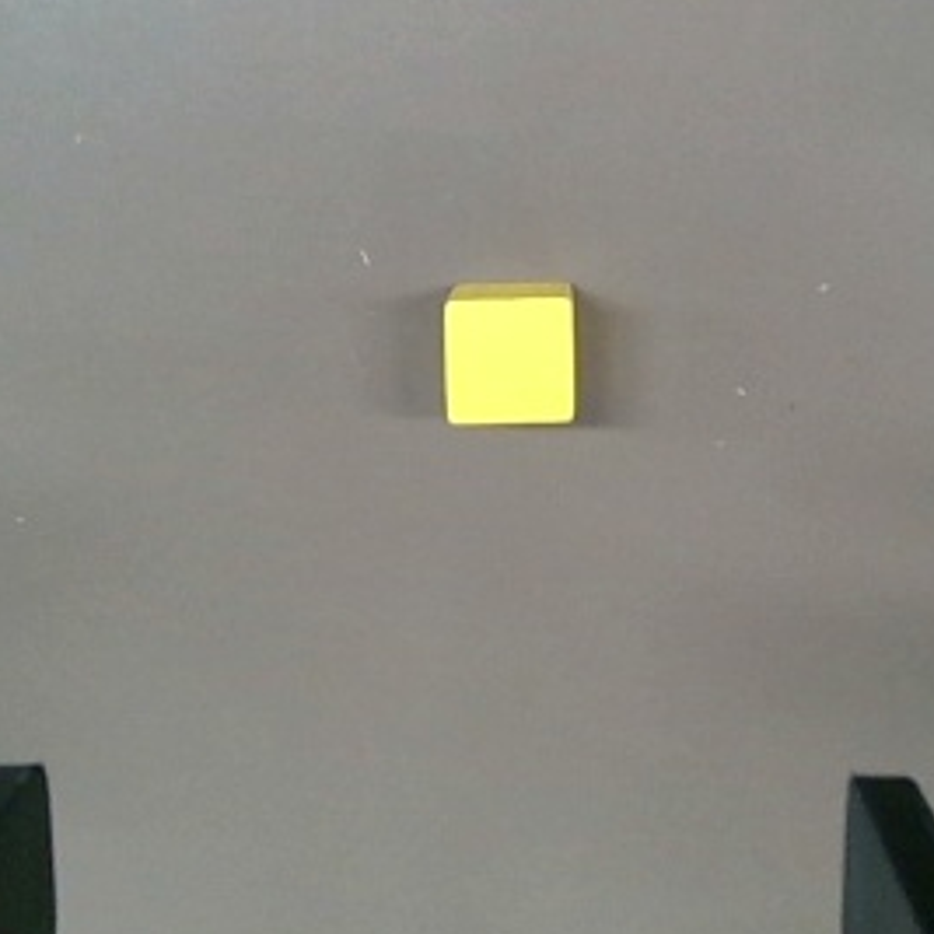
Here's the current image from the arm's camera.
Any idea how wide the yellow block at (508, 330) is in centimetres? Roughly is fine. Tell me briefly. From the image, the width of the yellow block at (508, 330) is estimated at 5 cm.
